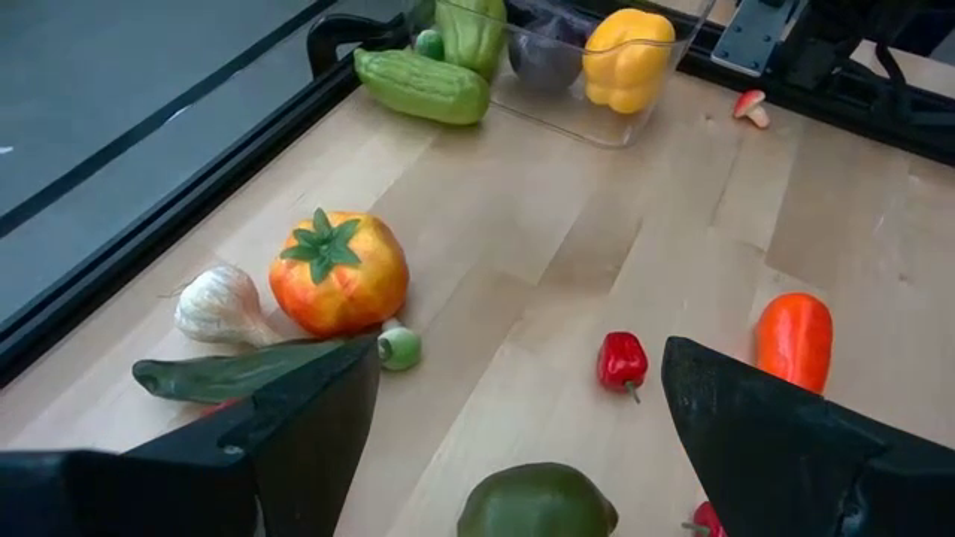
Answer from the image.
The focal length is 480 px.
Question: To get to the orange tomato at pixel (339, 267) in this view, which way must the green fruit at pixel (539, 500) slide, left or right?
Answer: left

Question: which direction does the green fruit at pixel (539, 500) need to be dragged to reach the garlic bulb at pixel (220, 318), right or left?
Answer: left

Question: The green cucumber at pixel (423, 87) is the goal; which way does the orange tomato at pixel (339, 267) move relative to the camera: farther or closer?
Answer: farther

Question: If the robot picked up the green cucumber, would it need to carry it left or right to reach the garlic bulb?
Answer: left

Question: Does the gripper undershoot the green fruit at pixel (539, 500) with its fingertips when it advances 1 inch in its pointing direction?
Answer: yes

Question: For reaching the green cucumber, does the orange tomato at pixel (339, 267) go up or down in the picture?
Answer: up

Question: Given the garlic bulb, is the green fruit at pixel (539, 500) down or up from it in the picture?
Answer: down

